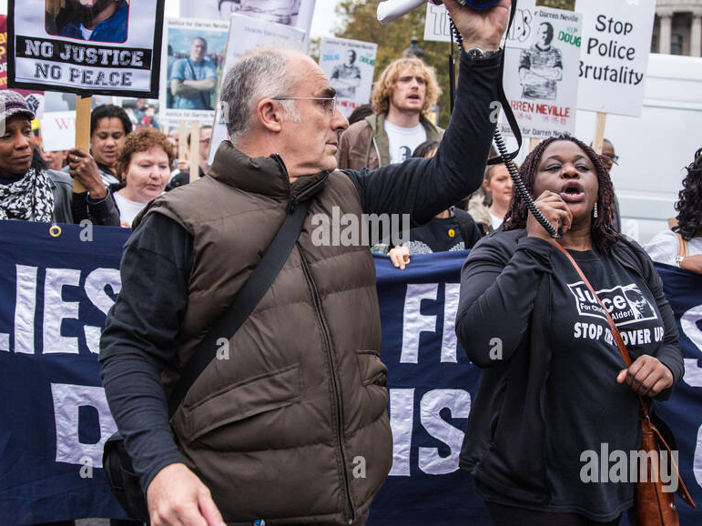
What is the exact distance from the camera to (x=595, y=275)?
2495mm

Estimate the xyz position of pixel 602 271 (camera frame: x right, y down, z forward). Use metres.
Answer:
(0.79, 0.03, 2.52)

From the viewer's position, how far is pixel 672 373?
239 cm

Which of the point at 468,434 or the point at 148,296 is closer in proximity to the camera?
the point at 148,296

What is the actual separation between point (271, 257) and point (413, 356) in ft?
5.91

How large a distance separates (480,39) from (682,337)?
2167 mm

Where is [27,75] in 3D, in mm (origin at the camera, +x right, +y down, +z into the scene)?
(-1393, -810, 3474)

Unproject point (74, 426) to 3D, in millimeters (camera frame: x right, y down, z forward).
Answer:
(-1136, 671, 3284)

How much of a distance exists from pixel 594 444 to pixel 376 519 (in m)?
1.34

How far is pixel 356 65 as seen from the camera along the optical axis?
318 inches

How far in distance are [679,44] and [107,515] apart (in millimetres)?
57620

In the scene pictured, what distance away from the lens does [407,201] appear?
207 cm

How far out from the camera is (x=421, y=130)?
4940 millimetres

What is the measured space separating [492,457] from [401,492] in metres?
1.11

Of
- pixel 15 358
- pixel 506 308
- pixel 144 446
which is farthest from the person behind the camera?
pixel 15 358

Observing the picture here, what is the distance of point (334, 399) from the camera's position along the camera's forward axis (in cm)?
179

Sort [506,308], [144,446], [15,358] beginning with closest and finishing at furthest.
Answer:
[144,446], [506,308], [15,358]

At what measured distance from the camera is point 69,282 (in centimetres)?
334

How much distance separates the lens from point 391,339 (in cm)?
349

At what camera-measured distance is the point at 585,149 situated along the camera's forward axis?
8.45 ft

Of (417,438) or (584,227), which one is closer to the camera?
(584,227)

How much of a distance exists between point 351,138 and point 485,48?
300cm

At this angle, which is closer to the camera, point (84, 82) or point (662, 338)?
point (662, 338)
